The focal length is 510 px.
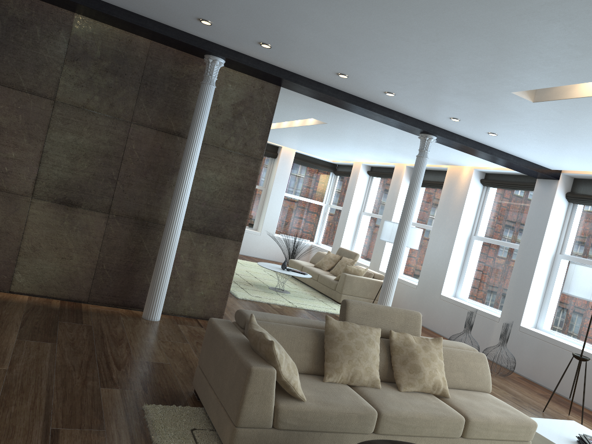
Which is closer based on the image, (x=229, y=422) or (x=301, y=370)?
(x=229, y=422)

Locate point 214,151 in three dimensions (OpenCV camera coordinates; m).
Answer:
(-0.93, -0.81, 5.86)

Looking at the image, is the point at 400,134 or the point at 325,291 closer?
the point at 400,134

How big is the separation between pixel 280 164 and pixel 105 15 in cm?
867

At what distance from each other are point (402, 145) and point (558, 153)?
2.71 metres

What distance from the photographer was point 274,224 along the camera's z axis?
13.6m

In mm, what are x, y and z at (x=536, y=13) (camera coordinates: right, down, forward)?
(1395, -1210, 2978)

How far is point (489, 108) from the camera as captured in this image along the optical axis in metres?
5.14

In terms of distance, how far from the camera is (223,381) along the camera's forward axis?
334 centimetres

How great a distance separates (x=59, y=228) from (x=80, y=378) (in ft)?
7.09

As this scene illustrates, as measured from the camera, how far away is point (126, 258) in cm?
563

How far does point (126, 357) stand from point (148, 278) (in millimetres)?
1573

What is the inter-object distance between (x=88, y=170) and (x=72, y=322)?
1.58 metres

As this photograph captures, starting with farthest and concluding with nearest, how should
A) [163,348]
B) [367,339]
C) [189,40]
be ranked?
[189,40]
[163,348]
[367,339]

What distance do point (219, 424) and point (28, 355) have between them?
165 cm

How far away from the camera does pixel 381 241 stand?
1121 centimetres

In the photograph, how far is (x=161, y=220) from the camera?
5.72 metres

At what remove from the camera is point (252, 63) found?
5471 millimetres

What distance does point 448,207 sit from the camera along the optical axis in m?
9.53

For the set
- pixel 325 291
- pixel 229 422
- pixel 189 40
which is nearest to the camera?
pixel 229 422

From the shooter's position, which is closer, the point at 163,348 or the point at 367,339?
the point at 367,339

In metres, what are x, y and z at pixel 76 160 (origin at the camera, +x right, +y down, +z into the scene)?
(-2.27, -0.64, 5.30)

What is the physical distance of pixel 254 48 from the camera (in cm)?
514
